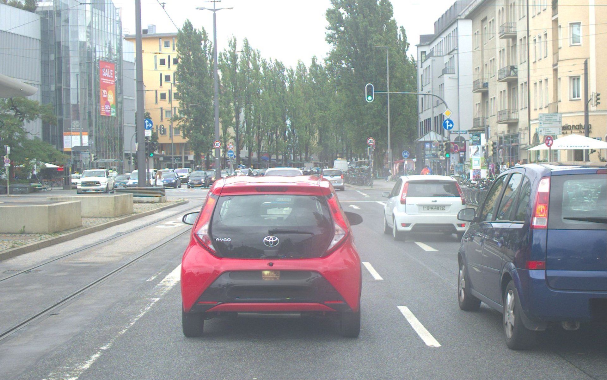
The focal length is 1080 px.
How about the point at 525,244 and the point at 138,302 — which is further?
the point at 138,302

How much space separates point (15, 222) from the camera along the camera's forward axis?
2411 cm

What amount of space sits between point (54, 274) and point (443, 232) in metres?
10.5

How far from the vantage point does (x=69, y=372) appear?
26.5 ft

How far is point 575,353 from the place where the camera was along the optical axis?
30.0 ft

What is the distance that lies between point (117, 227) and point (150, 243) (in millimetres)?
6663

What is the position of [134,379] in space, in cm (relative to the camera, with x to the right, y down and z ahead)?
(-121, 139, 786)

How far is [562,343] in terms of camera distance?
9809 mm

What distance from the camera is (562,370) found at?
8467mm

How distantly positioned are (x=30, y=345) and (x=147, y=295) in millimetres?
3820

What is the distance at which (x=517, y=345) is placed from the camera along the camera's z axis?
9.40 m

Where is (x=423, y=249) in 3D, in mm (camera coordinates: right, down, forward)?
(2397, 1230, 21250)

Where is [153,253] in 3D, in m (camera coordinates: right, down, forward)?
(-2.67, 1.21, 19.57)

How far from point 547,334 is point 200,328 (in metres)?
2.86

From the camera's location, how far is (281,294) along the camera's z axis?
9022 millimetres

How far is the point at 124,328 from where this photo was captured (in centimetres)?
1026

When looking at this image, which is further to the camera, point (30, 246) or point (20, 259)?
point (30, 246)

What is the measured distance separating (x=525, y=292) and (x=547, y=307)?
9.7 inches

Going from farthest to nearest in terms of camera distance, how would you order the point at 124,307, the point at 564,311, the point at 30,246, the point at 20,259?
the point at 30,246 > the point at 20,259 > the point at 124,307 > the point at 564,311

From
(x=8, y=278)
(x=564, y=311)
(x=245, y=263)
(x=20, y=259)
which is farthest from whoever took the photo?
(x=20, y=259)

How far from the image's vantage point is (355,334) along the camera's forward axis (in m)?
9.27

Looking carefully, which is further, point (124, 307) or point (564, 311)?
point (124, 307)

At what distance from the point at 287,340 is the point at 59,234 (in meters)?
15.3
